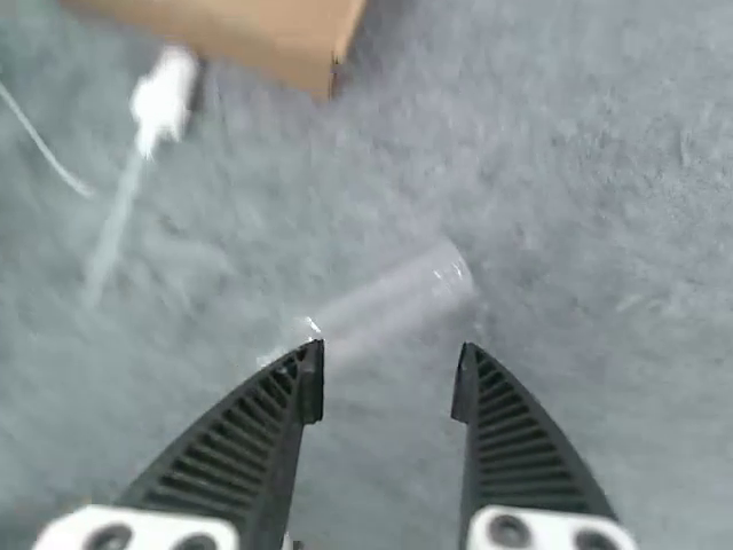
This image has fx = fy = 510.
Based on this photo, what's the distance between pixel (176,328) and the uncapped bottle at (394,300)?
About 11.9 centimetres, straight-line.
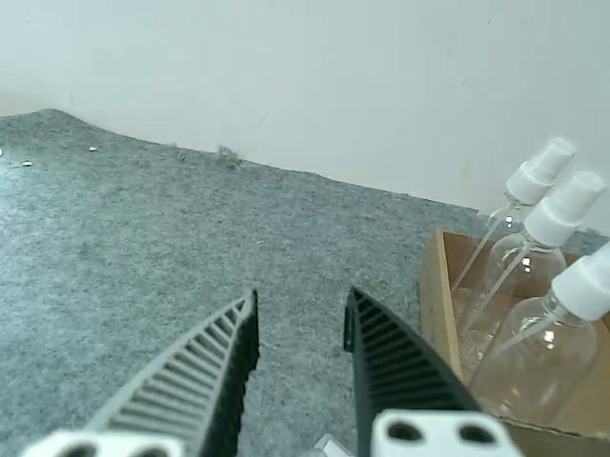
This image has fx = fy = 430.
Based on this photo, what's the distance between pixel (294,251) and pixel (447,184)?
About 24.0 centimetres, straight-line.
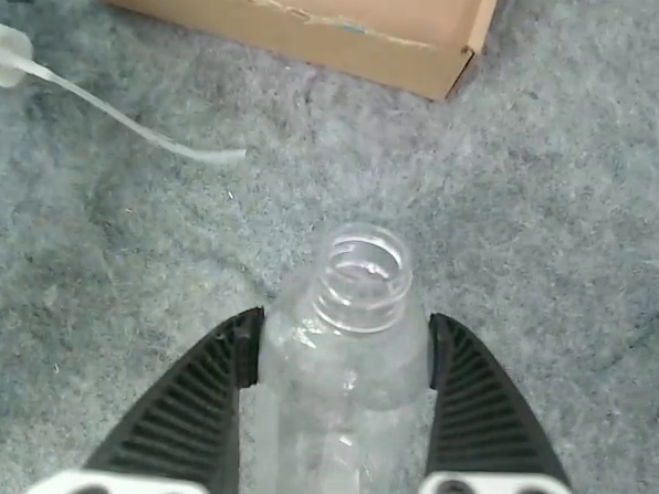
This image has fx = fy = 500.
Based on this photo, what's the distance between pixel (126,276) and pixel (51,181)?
About 5.3 centimetres, straight-line.
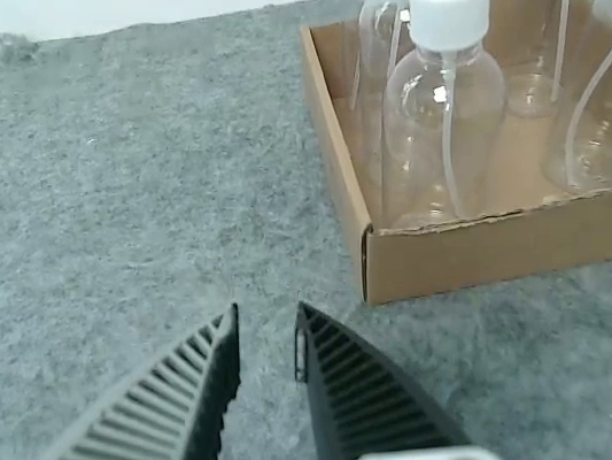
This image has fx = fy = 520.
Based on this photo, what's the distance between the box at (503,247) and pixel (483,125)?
About 5.1 centimetres, straight-line.
